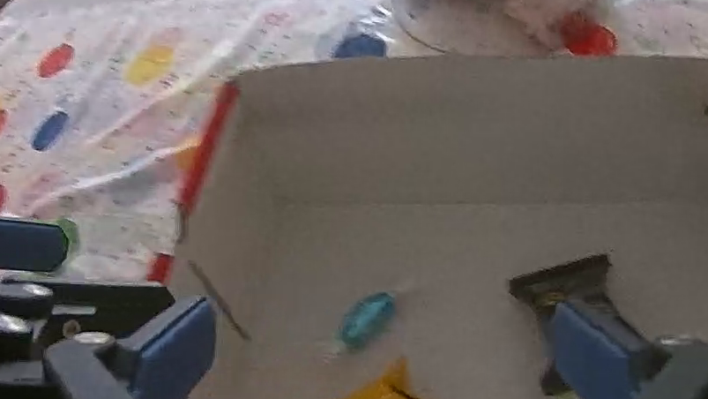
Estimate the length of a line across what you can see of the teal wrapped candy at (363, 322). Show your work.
True size ≈ 4.0 cm
Opposite edges: (340, 345), (392, 294)
Size in pixels = √((392 - 340)² + (345 - 294)²) = 73 px
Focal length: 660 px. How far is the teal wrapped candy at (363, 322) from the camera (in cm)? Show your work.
Depth = focal length × true size / size in pixels = 660 × 4.0 / 73 = 36.2 cm
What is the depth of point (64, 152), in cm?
50.4
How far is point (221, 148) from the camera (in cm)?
33.6
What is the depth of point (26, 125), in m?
0.541
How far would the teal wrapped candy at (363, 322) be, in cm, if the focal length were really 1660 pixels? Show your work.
Depth = focal length × true size / size in pixels = 1660 × 4.0 / 73 = 91.0 cm
